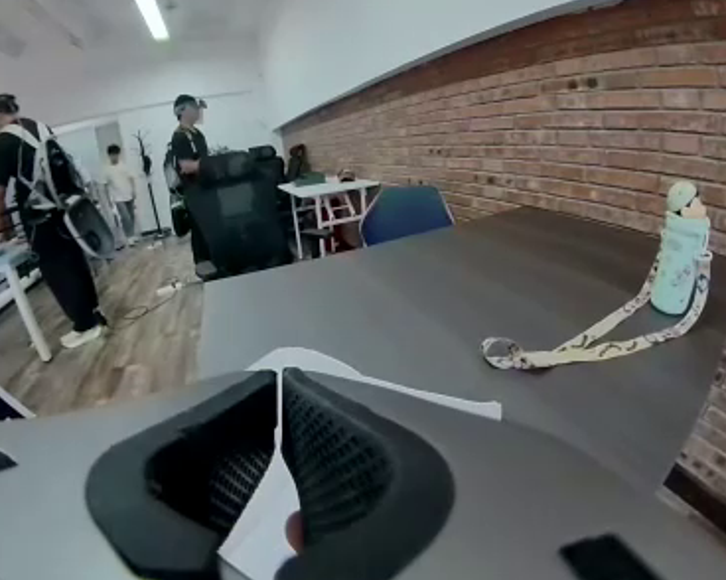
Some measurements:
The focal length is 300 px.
### How far from the camera would you say the surface at (81, 279) is?
About 5.5 feet.

### Need the camera-distance difference: the surface at (241, 170) minus the surface at (373, 273).
Around 2.6 feet, I think.

### Determine the additional camera distance of the surface at (164, 196) over the surface at (517, 103).
The surface at (164, 196) sits 9.8 feet further back.

### Which is closer to the camera if you compare the surface at (363, 172) and the surface at (373, 233)?
The nearer one is the surface at (373, 233).

### Can you estimate how far the surface at (363, 172) is from the surface at (373, 233)?
roughly 3.8 feet

